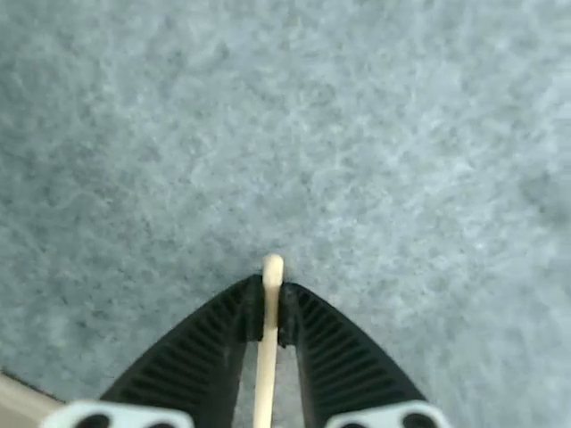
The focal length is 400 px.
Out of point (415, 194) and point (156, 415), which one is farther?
point (415, 194)

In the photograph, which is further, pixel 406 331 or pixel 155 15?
pixel 406 331

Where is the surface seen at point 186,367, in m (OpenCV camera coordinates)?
(-0.024, 0.033, 0.087)

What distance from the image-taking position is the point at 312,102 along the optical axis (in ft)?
0.329

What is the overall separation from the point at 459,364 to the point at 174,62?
115mm

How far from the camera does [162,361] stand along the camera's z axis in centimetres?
8.8

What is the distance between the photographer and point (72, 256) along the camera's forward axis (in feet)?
0.398

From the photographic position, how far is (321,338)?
0.098 meters

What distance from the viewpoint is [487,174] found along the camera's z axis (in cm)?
10.2

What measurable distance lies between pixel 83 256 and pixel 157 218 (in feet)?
0.091

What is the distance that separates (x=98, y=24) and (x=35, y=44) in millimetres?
18

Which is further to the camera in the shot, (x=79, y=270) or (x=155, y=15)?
(x=79, y=270)

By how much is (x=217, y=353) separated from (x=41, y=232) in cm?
6.9

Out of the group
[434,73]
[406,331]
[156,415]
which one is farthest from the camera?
[406,331]

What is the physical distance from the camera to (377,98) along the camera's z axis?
0.099 metres

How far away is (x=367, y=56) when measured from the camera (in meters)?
0.096

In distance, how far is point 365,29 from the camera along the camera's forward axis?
94 millimetres

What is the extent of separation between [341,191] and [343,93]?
2.5 cm

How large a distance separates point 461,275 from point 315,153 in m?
0.052

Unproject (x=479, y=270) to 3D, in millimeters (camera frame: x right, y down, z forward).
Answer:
(50, 15, 110)

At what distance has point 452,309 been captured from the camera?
0.114 metres

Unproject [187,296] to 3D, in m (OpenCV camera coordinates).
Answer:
(-0.033, 0.025, 0.122)

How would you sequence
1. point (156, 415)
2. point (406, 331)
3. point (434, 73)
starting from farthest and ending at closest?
point (406, 331)
point (434, 73)
point (156, 415)
